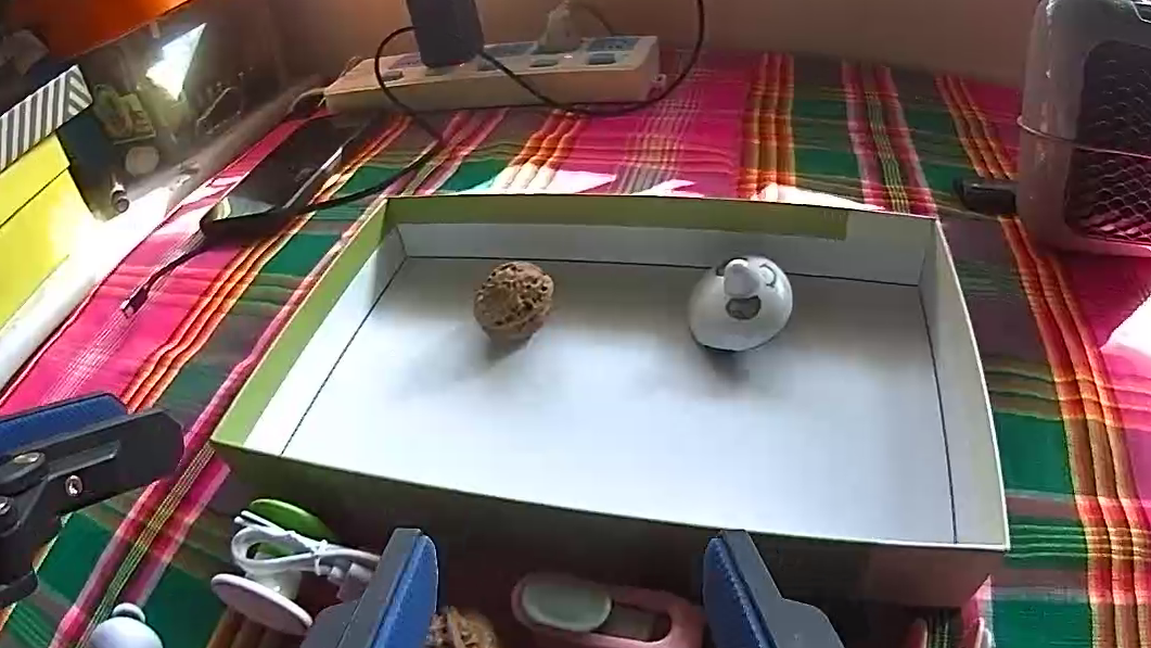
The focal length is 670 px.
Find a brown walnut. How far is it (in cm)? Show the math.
Position in the image: (512, 300)
Edge pixels: (484, 330), (543, 270)
Apparent span = sqrt((543 - 484)^2 + (330 - 270)^2) = 84 px
Actual span ≈ 3.2 cm
Depth = focal length * actual span / apparent span = 670 * 3.2 / 84 = 25.5 cm
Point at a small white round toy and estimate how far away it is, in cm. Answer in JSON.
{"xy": [740, 303], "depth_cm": 23.4}
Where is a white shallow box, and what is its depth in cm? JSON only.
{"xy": [959, 411], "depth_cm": 19.1}
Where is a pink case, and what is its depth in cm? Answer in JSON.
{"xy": [613, 620], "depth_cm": 16.1}
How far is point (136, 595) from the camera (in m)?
0.203
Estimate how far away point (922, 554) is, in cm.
14.6
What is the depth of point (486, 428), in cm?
23.5
